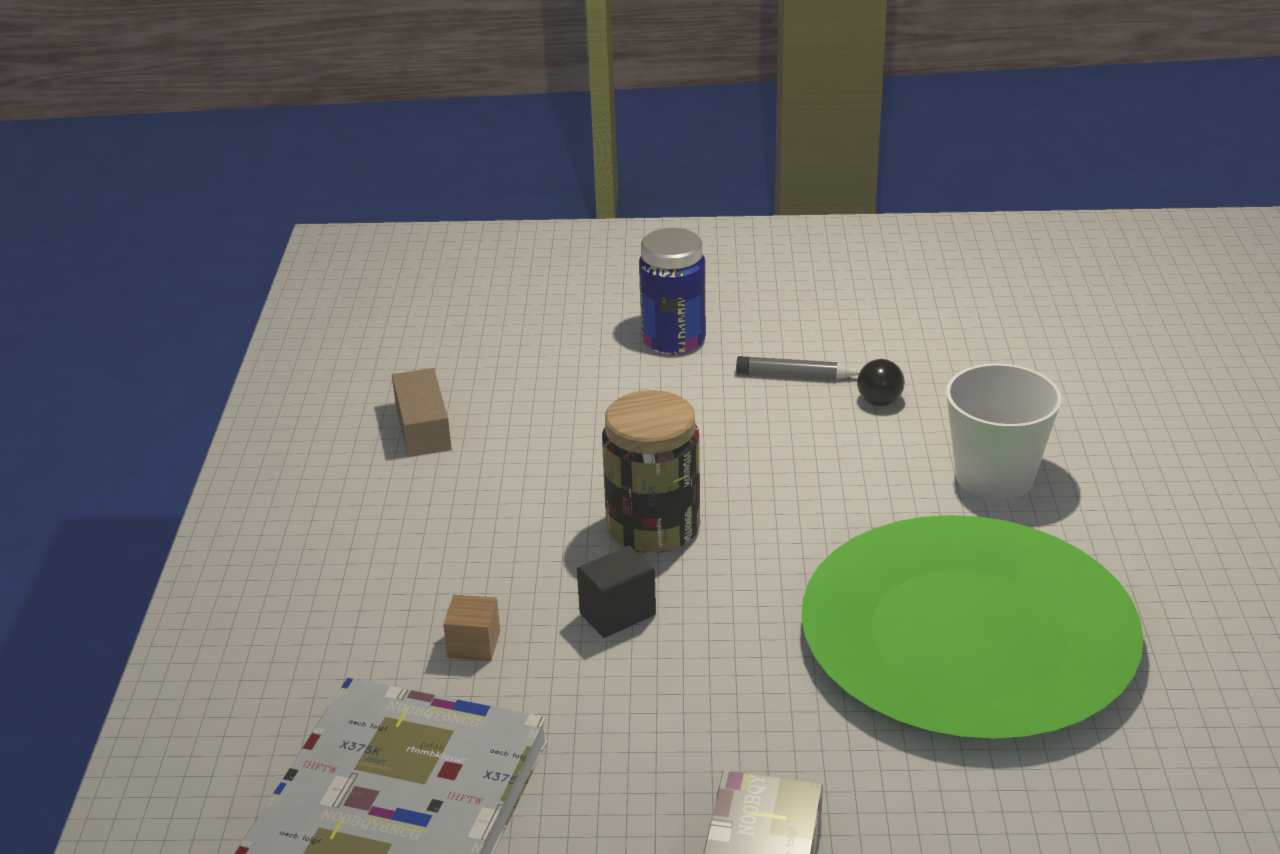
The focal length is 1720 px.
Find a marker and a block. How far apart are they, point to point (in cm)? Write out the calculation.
Marker: at (793, 368), depth ≈ 155.8 cm
Block: at (616, 591), depth ≈ 126.6 cm
Offset in the image plane ≈ 23.4 cm
Depth offset = 155.8 − 126.6 = 29.2 cm
Distance = √(offset in the image plane² + depth offset²) = √(23.4² + 29.2²) = 37.4 cm
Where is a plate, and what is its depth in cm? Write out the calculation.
Position in the image: (972, 626)
Edges: (803, 600), (1141, 652)
Apparent span = √((1141 − 803)² + (652 − 600)²) = 342 px
True span ≈ 24.5 cm
Depth = focal length × true span ÷ apparent span = 1720 × 24.5 ÷ 342 = 123.2 cm
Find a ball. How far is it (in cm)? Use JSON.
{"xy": [880, 382], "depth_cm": 150.0}
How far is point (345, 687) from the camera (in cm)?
121.5
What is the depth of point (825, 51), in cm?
257.4
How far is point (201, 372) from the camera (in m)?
2.76
